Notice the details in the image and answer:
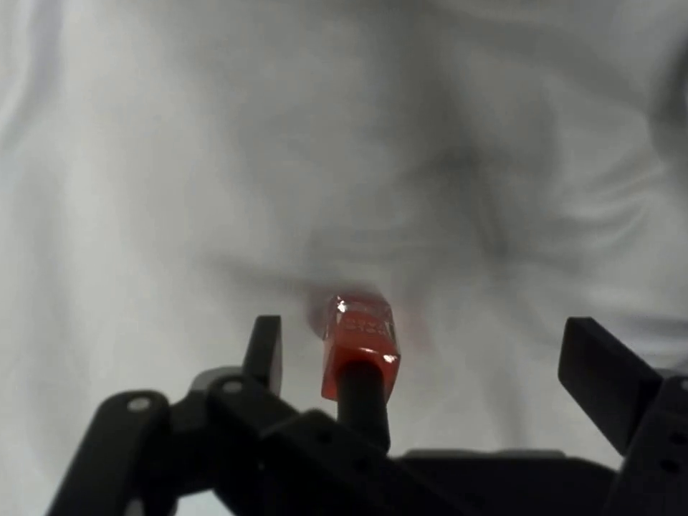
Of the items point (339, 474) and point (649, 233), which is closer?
point (339, 474)

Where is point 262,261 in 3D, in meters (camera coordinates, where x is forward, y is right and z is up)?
(0.225, -0.035, -0.002)

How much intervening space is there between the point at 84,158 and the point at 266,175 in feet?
0.244

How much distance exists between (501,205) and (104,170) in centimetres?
16.3

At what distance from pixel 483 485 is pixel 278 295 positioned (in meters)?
0.152

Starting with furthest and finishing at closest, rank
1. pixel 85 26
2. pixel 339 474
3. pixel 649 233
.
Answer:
pixel 649 233, pixel 85 26, pixel 339 474

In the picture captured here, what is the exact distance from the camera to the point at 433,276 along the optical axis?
226 millimetres

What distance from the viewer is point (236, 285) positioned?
22.9 centimetres

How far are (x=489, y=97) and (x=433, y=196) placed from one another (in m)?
0.042

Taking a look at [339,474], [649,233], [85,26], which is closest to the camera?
[339,474]

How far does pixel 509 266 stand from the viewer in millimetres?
223

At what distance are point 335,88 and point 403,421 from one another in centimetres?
15.4

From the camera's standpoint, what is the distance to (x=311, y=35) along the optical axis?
0.196 metres

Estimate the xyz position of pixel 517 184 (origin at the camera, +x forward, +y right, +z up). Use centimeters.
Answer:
(21.3, 6.9, 2.9)

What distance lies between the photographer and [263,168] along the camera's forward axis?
0.695 ft

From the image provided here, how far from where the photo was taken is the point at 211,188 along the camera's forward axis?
215 mm

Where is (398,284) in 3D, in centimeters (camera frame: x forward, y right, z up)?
(22.7, 2.3, -1.1)

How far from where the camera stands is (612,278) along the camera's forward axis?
0.225 metres

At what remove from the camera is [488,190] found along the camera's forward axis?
21.4 centimetres

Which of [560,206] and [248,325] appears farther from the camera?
[248,325]

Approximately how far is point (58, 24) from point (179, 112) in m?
0.053

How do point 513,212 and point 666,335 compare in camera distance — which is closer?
point 513,212

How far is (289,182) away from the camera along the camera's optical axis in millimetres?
214
